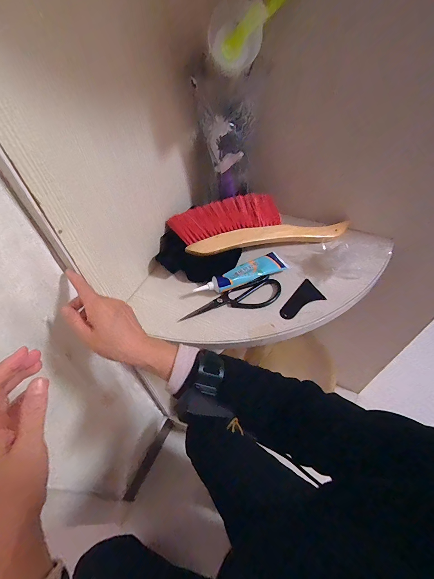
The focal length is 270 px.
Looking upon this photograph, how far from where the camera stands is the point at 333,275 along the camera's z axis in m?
0.505

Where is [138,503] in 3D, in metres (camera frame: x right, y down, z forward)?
(-0.245, 0.672, 0.855)

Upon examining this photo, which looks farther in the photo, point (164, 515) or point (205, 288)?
point (164, 515)

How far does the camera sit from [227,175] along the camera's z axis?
1.772 feet

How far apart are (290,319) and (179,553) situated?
33.82 inches

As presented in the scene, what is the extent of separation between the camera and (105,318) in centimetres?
34.0

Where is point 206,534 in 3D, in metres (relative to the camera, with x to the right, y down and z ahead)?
(-0.034, 0.773, 0.858)

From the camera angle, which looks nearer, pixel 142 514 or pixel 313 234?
pixel 313 234

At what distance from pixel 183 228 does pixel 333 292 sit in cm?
30.4

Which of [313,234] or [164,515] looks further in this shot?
[164,515]

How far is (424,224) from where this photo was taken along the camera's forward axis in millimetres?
462

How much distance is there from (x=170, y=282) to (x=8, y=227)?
0.277 meters

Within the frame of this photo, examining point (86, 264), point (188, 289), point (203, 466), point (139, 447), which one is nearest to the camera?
point (86, 264)

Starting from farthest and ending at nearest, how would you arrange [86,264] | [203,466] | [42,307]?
[203,466], [86,264], [42,307]

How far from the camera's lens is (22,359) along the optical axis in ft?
0.858

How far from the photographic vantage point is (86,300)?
34.1cm

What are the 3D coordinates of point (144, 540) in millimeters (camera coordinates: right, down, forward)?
(-217, 750, 813)

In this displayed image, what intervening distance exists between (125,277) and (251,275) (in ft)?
0.759

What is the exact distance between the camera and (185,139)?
1.774ft

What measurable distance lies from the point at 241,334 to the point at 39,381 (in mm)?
287

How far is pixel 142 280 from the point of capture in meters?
0.525

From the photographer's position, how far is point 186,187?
56.7 centimetres

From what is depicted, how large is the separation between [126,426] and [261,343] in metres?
0.537
